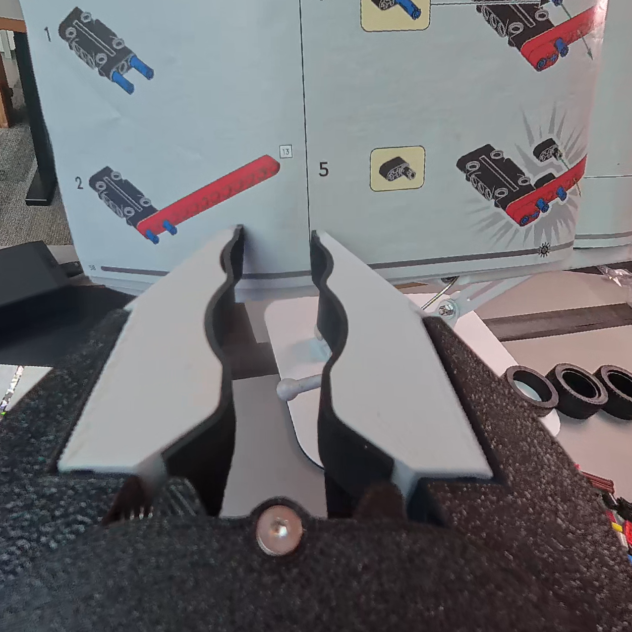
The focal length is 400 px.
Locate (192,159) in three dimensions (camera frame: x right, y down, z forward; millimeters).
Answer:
(-46, -58, 138)

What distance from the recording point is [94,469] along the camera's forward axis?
6.3 centimetres

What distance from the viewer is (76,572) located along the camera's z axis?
49mm

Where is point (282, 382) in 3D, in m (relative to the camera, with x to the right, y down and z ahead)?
(-0.021, 0.035, 0.231)

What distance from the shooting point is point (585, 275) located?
562 millimetres

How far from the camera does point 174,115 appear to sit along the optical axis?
5.19 inches

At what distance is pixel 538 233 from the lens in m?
0.175

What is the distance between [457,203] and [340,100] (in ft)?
0.201

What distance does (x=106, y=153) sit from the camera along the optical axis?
0.457ft

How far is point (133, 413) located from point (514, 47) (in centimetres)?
17.2

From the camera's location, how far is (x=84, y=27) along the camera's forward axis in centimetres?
12.3

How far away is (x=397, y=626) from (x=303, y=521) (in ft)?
0.048

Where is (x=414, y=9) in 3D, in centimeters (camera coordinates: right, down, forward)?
(3.3, -10.5, 12.9)

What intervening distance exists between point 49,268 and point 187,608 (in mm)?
334

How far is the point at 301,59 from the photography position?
0.127 meters

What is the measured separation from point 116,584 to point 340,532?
2.8 centimetres

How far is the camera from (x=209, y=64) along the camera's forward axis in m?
0.125
